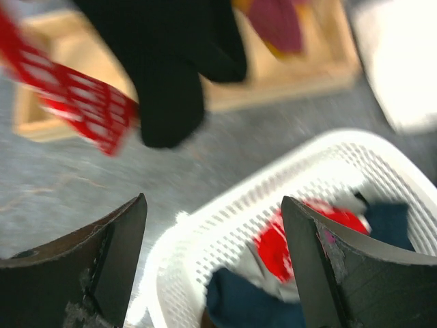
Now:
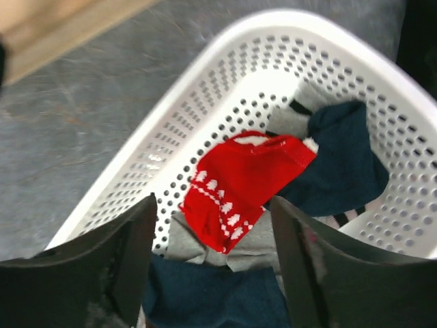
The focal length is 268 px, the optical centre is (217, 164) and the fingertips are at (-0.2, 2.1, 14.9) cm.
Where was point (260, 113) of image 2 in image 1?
[329, 191]
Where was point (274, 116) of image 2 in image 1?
[341, 199]
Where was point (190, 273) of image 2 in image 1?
[249, 290]
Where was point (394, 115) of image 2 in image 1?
[426, 216]
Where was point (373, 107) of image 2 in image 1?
[413, 207]
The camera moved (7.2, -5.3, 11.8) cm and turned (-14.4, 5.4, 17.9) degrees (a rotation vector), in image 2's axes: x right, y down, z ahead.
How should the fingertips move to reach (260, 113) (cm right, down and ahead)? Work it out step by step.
Same point in image 1: (329, 191)
Lens distortion: small
Corrected for the turn = (329, 191) rotated by (14.4, -5.4, -17.9) degrees = (295, 93)
Disparity in x = 295 - 260 = 35 px
Pixels from centre = 295 - 217 = 78 px
Depth = (focal length · move right - pixels from centre · move ahead) / disparity = (268 · 7.2 - 78 · 11.8) / 35 = (1929.6 - 920.4) / 35 = 1009.2 / 35 = 28.8 cm
Right of the camera = (x - centre x) · depth / focal length = (260 - 217) · 28.8 / 268 = 4.6 cm
Down from the camera = (y - centre y) · depth / focal length = (113 - 164) · 28.8 / 268 = -5.5 cm
Offset = (right, down, depth) - fingertips = (4.6, -5.5, 28.8) - (-0.2, 2.1, 14.9) = (4.8, -7.6, 13.9) cm
Between the fingers? no
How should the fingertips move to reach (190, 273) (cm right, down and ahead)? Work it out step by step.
Same point in image 1: (249, 290)
Lens distortion: small
Corrected for the turn = (249, 290) rotated by (14.4, -5.4, -17.9) degrees = (246, 205)
Disparity in y = 205 - 273 = -68 px
Pixels from centre = 205 - 164 = 41 px
Depth = (focal length · move down - pixels from centre · move ahead) / disparity = (268 · (-5.3) - 41 · 11.8) / (-68) = (-1420.4 - 483.8) / (-68) = -1904.2 / (-68) = 28.0 cm
Right of the camera = (x - centre x) · depth / focal length = (190 - 217) · 28.0 / 268 = -2.8 cm
Down from the camera = (y - centre y) · depth / focal length = (273 - 164) · 28.0 / 268 = 11.4 cm
Offset = (right, down, depth) - fingertips = (-2.8, 11.4, 28.0) - (-0.2, 2.1, 14.9) = (-2.6, 9.3, 13.1) cm
Between the fingers? no
